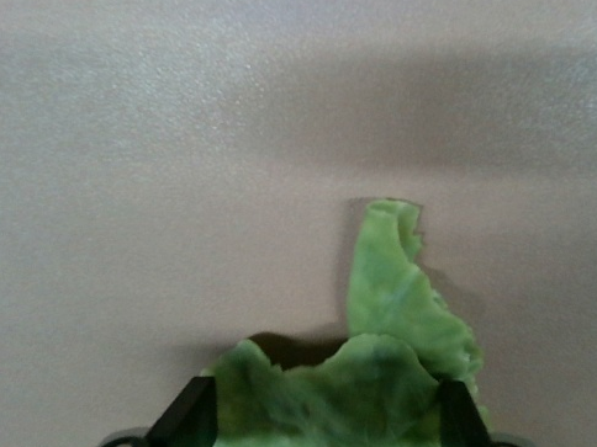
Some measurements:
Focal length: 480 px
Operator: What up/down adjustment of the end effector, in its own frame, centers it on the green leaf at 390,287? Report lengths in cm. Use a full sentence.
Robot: Viewed through the wrist-mounted camera, the green leaf at 390,287 is displaced vertically from the gripper's boresight by 4.9 cm up.
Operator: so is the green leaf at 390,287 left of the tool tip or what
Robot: No
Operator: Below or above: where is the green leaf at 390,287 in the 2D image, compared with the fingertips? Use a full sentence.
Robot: The green leaf at 390,287 appears above the fingertips in the 2D image.
